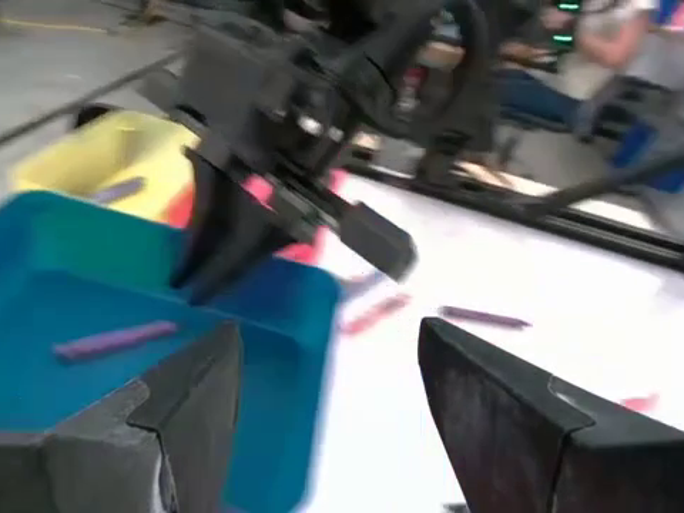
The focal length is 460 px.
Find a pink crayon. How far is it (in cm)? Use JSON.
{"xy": [94, 346], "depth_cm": 33.9}
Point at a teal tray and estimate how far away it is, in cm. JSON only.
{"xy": [50, 275], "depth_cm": 39.0}
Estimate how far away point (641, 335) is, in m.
0.501
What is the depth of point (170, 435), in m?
0.062
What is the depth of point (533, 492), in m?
0.064
